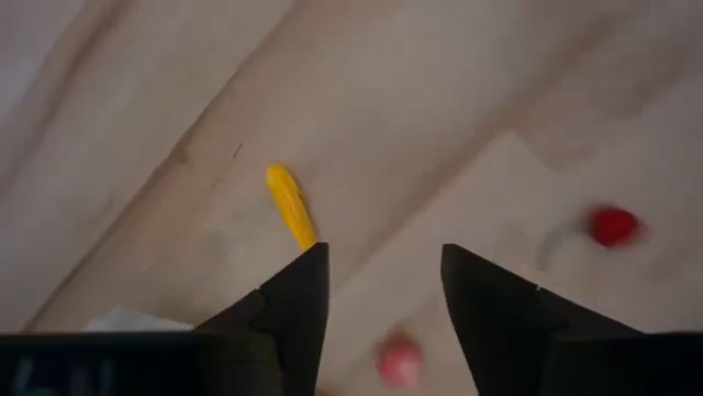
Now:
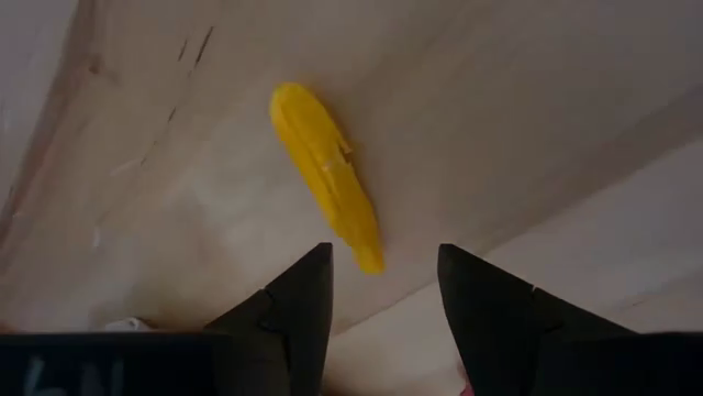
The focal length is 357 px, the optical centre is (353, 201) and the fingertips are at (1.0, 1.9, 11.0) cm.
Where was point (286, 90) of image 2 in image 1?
[274, 167]
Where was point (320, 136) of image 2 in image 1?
[289, 188]
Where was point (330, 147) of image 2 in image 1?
[293, 193]
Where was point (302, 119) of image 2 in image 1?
[282, 180]
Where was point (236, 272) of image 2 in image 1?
[233, 279]
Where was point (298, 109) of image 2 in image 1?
[280, 176]
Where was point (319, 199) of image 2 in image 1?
[289, 223]
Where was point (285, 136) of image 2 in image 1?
[272, 189]
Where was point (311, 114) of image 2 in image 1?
[286, 179]
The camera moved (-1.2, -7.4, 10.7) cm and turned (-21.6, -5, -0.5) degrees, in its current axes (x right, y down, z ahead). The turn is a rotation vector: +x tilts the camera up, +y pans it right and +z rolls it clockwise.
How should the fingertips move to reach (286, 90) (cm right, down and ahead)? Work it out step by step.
Match in image 1: (274, 167)
Lens distortion: small
Without the rotation = (274, 167) rotated by (21.6, 5, 0.5) degrees = (300, 20)
Disparity in y = 20 − 90 = -70 px
Pixels from centre = 20 − 201 = -181 px
Depth = (focal length × move down − pixels from centre × move ahead) ÷ disparity = (357 × (-7.4) − (-181) × 10.7) ÷ (-70) = (-2641.8 − (-1936.7)) ÷ (-70) = -705.1 ÷ (-70) = 10.1 cm
Right of the camera = (x − centre x) × depth ÷ focal length = (286 − 353) × 10.1 ÷ 357 = -1.9 cm
Down from the camera = (y − centre y) × depth ÷ focal length = (90 − 201) × 10.1 ÷ 357 = -3.1 cm
From the fingertips = (right, down, depth) − fingertips = (-1.9, -3.1, 10.1) − (1.0, 1.9, 11.0) = (-2.9, -5.0, -0.9) cm
Is that point where the fingertips would close? no
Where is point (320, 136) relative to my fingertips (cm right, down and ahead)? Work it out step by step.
Match in image 1: (289, 188)
Lens distortion: small
Without the rotation = (289, 188) rotated by (21.6, 5, 0.5) degrees = (318, 45)
Disparity in y = 45 − 136 = -91 px
Pixels from centre = 45 − 201 = -156 px
Depth = (focal length × move down − pixels from centre × move ahead) ÷ disparity = (357 × (-7.4) − (-156) × 10.7) ÷ (-91) = (-2641.8 − (-1669.2)) ÷ (-91) = -972.6 ÷ (-91) = 10.7 cm
Right of the camera = (x − centre x) × depth ÷ focal length = (320 − 353) × 10.7 ÷ 357 = -1.0 cm
Down from the camera = (y − centre y) × depth ÷ focal length = (136 − 201) × 10.7 ÷ 357 = -1.9 cm
From the fingertips = (right, down, depth) − fingertips = (-1.0, -1.9, 10.7) − (1.0, 1.9, 11.0) = (-2.0, -3.8, -0.3) cm
Is that point where the fingertips would close? no
